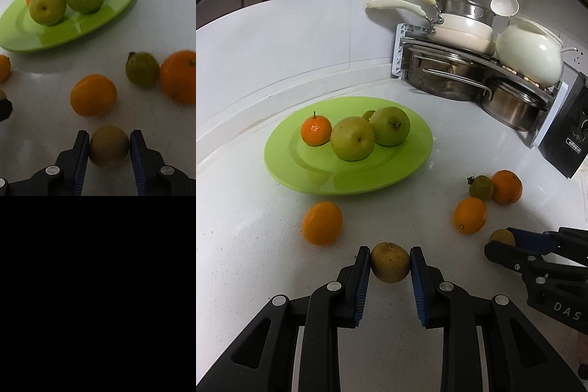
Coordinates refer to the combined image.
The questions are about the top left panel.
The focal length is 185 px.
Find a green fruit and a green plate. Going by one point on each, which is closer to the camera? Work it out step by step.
Green fruit: at (142, 69), depth ~ 13.8 cm
Green plate: at (17, 38), depth ~ 21.2 cm
Comparison: 13.8 < 21.2
Closer to the camera: green fruit
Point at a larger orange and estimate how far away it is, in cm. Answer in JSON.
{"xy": [186, 77], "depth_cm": 11.6}
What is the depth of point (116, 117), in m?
0.144
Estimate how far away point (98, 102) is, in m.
0.130
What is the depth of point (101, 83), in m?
0.133
